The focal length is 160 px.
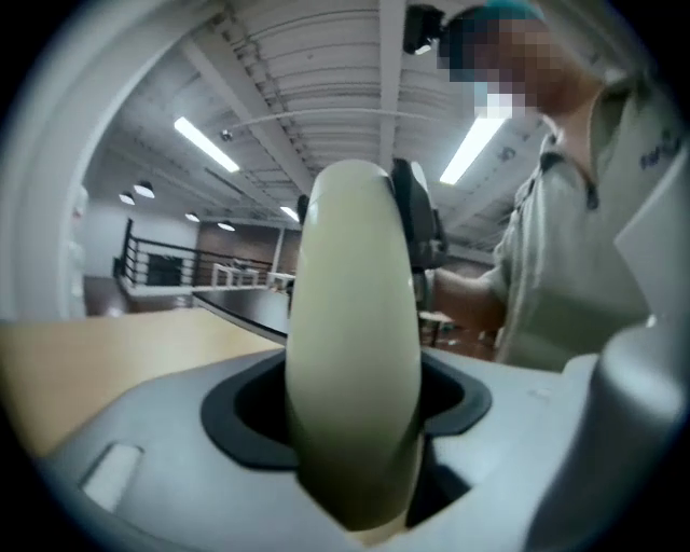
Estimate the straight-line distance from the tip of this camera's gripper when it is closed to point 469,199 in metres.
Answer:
3.396

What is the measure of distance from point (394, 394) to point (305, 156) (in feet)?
10.103

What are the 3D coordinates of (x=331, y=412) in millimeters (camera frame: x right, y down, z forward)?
(-8, 72, 66)

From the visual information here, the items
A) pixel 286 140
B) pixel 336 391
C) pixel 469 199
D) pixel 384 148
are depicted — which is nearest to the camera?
pixel 336 391

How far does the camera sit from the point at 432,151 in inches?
67.36

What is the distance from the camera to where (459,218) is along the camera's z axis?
2.745 meters

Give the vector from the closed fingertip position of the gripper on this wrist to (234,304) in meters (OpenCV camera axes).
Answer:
(-0.709, 0.171, 0.779)

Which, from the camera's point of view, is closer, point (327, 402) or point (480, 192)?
point (327, 402)

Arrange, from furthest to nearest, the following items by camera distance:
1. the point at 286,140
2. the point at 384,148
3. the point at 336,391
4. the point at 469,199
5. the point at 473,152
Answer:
the point at 469,199 > the point at 286,140 > the point at 384,148 > the point at 473,152 > the point at 336,391

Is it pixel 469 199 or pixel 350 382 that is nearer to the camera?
pixel 350 382

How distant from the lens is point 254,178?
3206 millimetres

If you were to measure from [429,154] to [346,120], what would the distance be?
116.9cm

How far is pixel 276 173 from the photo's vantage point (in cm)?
293.3

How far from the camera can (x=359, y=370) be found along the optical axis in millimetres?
67

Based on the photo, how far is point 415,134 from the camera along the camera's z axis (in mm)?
1518

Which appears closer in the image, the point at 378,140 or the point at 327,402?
the point at 327,402

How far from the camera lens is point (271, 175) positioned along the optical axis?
3030mm

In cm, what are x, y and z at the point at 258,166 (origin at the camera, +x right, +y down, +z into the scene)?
(-177.8, -206.3, 272.2)

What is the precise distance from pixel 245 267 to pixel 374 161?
303.6 cm

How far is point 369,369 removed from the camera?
0.067 metres

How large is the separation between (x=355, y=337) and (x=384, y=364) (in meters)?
0.019

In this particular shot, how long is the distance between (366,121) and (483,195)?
205.4cm

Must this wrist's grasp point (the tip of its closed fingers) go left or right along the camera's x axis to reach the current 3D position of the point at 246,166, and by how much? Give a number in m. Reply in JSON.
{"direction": "left", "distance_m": 2.091}

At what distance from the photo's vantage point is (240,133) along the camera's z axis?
1.784 meters

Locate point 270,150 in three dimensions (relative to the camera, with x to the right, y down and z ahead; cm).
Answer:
(-103.3, -160.4, 179.2)

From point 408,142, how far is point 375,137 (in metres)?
0.419

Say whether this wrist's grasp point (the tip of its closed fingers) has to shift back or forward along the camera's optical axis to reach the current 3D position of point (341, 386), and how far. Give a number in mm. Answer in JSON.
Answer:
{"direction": "back", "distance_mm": 44}
